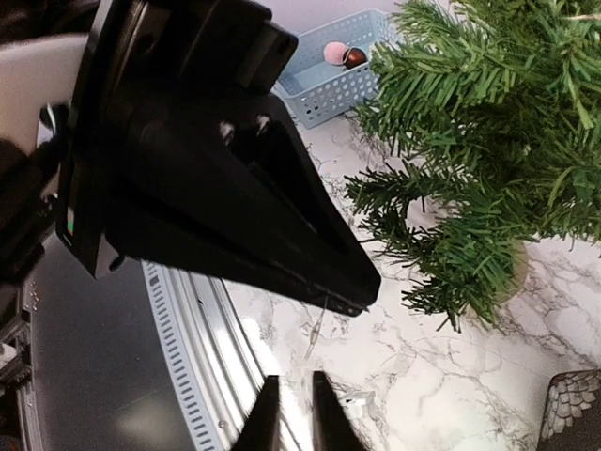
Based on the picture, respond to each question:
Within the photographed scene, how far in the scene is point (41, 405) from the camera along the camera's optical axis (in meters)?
0.428

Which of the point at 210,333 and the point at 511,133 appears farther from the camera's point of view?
the point at 210,333

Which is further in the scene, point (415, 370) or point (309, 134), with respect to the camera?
point (309, 134)

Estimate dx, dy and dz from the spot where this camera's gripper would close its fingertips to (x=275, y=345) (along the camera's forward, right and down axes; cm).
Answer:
(28.4, -2.2, 9.7)

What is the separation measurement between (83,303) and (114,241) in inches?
22.84

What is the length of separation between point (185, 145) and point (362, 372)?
33.5 centimetres

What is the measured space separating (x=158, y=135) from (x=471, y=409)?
0.366m

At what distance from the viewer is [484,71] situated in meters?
0.123

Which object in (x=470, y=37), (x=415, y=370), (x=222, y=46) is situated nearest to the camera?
(x=222, y=46)

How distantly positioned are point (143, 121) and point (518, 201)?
188 mm

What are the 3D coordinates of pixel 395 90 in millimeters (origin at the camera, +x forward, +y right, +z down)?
(135, 47, -61)

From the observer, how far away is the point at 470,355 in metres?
0.297

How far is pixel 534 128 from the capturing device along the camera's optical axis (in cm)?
13.2

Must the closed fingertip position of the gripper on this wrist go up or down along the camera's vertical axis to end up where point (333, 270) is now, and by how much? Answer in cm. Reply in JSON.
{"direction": "up", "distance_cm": 3.9}

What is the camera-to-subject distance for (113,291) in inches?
20.10

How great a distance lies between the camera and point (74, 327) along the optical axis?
49.8 cm

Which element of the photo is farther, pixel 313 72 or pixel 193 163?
pixel 313 72

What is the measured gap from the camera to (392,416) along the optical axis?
29.1cm

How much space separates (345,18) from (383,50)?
592 mm

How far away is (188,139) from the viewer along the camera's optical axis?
0.215ft

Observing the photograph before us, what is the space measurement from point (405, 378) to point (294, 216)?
0.307 metres

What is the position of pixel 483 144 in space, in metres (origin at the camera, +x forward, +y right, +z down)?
(0.148, 0.101, -0.042)

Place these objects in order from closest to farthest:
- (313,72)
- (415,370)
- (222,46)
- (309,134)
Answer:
(222,46) < (415,370) < (309,134) < (313,72)

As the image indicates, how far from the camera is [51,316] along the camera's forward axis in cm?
53.6

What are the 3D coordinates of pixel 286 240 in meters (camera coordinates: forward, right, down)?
(0.079, -0.001, 0.004)

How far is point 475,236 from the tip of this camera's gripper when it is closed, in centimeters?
10.7

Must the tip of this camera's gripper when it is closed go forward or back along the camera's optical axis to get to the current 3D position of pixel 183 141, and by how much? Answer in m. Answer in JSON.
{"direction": "back", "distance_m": 0.028}
